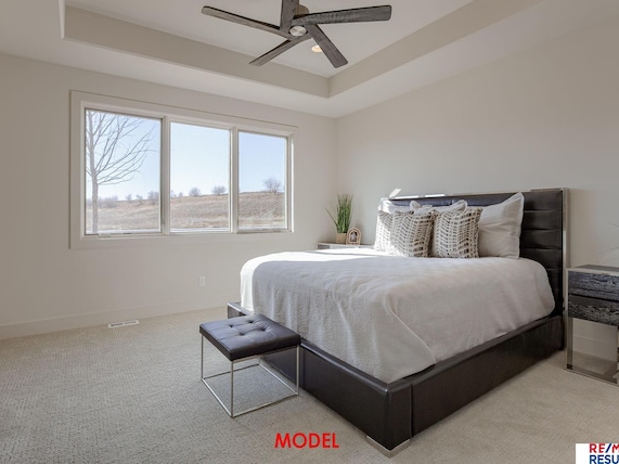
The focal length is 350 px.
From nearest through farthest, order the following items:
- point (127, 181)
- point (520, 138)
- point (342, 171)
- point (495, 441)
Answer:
point (495, 441) → point (520, 138) → point (127, 181) → point (342, 171)

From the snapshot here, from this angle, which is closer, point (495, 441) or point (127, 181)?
point (495, 441)

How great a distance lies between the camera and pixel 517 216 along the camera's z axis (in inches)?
119

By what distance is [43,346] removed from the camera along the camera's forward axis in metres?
3.01

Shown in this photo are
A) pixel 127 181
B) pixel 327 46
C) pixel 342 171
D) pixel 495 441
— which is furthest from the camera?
pixel 342 171

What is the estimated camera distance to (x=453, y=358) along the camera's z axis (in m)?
1.93

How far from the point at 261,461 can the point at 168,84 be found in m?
3.85

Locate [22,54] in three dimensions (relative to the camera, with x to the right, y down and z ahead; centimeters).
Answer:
(-262, -162, 318)

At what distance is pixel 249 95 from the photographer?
437 centimetres

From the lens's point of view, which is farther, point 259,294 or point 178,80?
point 178,80

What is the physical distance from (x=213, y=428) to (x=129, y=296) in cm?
247

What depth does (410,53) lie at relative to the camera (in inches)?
135

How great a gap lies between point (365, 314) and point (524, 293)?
1522 mm

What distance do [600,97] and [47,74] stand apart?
16.0 ft

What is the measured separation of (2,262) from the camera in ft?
10.5

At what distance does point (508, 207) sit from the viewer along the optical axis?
120 inches

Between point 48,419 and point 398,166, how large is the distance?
4.11 m

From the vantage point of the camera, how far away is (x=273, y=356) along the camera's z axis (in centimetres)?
256

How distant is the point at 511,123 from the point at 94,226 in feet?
14.3

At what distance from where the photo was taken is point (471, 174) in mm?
3717

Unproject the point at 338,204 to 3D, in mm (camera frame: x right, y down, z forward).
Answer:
(459, -435, 5500)

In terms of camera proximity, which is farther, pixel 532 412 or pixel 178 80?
pixel 178 80

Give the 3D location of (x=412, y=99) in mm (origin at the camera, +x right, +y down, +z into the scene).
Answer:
(1256, -1621, 4283)
